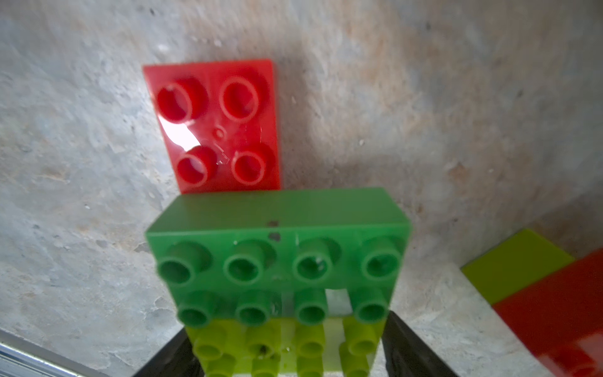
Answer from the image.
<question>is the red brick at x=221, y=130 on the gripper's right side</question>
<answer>No</answer>
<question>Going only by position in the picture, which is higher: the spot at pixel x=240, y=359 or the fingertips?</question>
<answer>The fingertips</answer>
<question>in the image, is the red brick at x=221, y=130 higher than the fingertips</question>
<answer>Yes</answer>
